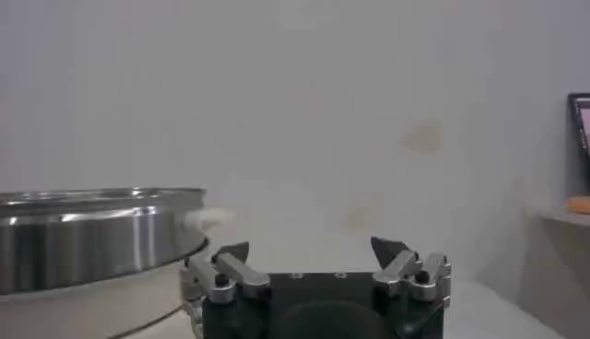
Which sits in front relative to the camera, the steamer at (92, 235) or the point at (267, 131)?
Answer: Of the point at (267, 131) and the steamer at (92, 235), the one nearer the lens is the steamer at (92, 235).
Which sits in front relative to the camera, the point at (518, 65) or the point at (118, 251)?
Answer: Of the point at (118, 251) and the point at (518, 65), the one nearer the lens is the point at (118, 251).
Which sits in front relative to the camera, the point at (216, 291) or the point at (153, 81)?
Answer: Of the point at (153, 81) and the point at (216, 291), the one nearer the lens is the point at (216, 291).
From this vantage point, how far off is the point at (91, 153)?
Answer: The camera is separated from the point at (91, 153) by 65.6 centimeters.
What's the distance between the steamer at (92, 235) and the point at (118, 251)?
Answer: The estimated distance from the point at (118, 251) to the steamer at (92, 235) is 2.6 centimeters.
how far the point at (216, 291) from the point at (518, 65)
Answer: In the real scene, the point at (216, 291) and the point at (518, 65) are separated by 79.2 centimeters, point to point.
